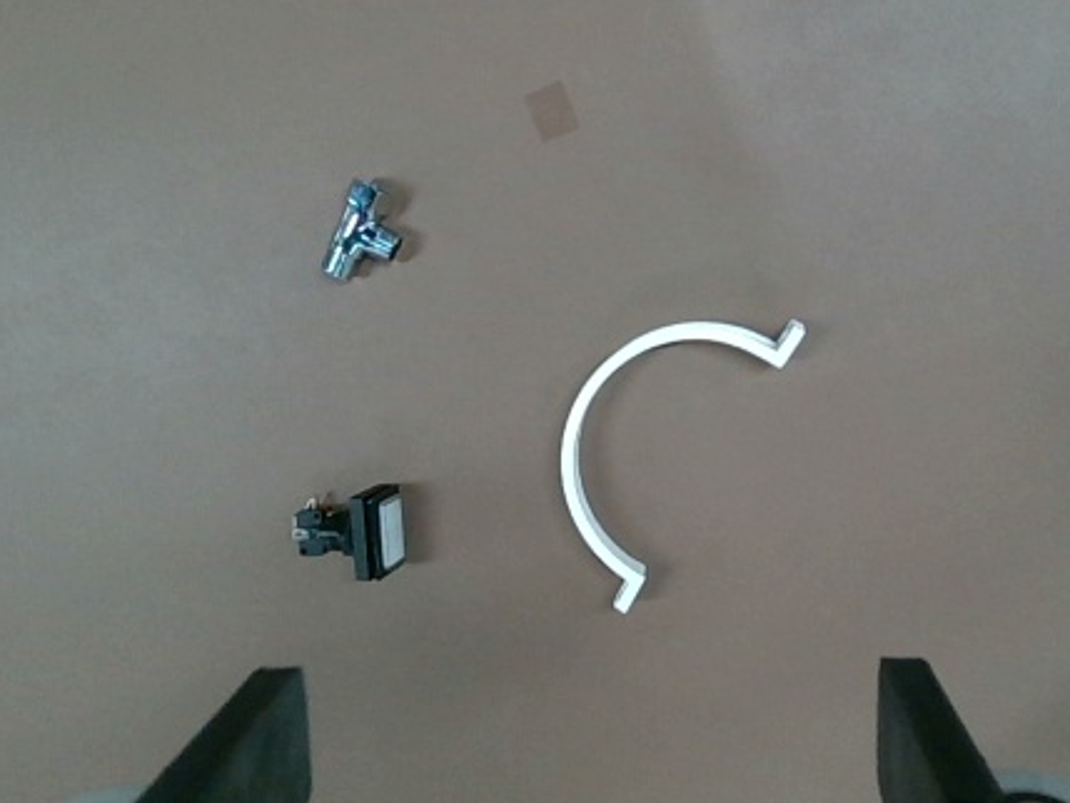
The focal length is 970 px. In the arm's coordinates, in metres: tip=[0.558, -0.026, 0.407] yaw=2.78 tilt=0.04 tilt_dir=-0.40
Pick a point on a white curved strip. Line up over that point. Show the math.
White curved strip: at (682, 332)
Spot straight below the gripper: (669, 361)
Offset right in the image: about 0.008 m
Offset up in the image: about 0.018 m
Image right, in the arm's axes = (cos(yaw), sin(yaw)) = (cos(2.78), sin(2.78)) = (-0.935, 0.354)
Image up, in the arm's axes = (-sin(yaw), cos(yaw)) = (-0.354, -0.935)
Move = offset right * image right + offset up * image up = 0.008 * (-0.935, 0.354) + 0.018 * (-0.354, -0.935) = (-0.014, -0.014) m
Goal = tip + move = (0.558, -0.026) + (-0.014, -0.014) = (0.544, -0.040) m
Distance to move = sqrt((-0.014)^2 + (-0.014)^2) = 0.01980 m
Lined up before the move (within 0.02 m)? 0.01980 < 0.02, so yes
